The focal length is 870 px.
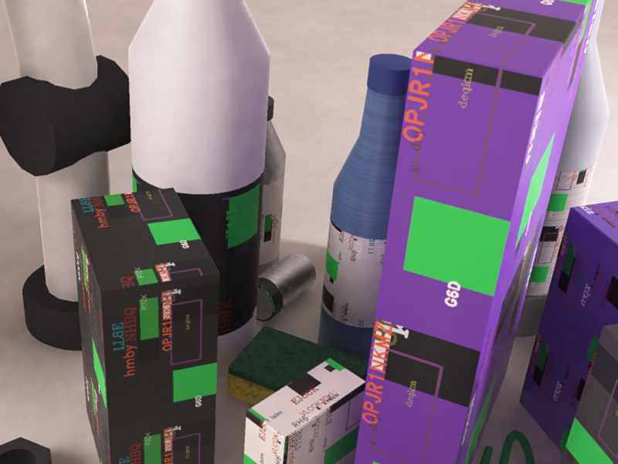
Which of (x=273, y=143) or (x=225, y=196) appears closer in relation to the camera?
(x=225, y=196)

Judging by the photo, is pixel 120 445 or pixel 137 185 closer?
pixel 120 445

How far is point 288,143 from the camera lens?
38.50 inches

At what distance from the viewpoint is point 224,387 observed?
625 millimetres

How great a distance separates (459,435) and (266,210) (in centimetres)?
30.6

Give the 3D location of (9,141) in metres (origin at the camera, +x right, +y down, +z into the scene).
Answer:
(-0.201, -0.061, 0.583)

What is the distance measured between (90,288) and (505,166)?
0.762ft

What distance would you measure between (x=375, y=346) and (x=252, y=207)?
16.4 centimetres

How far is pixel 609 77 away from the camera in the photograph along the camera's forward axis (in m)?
1.243

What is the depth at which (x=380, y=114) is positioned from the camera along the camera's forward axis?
1.844 feet

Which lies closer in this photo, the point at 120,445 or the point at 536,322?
the point at 120,445

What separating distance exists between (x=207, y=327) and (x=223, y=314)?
131 mm

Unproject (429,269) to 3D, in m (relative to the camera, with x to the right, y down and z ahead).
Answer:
(0.057, 0.018, 0.415)

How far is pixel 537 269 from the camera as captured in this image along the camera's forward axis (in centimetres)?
66.8

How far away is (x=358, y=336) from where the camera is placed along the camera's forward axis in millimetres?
636

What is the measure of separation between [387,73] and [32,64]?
22.5 centimetres

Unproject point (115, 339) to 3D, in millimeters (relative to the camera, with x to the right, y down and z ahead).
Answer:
(-101, 56, 452)

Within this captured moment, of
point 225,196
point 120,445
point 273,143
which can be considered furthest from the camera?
point 273,143

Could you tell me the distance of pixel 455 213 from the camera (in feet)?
1.298

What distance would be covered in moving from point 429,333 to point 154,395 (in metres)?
0.159

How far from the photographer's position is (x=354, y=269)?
608 millimetres

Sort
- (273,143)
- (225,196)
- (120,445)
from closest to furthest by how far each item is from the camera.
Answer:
(120,445)
(225,196)
(273,143)

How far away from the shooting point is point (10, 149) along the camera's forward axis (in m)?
0.586
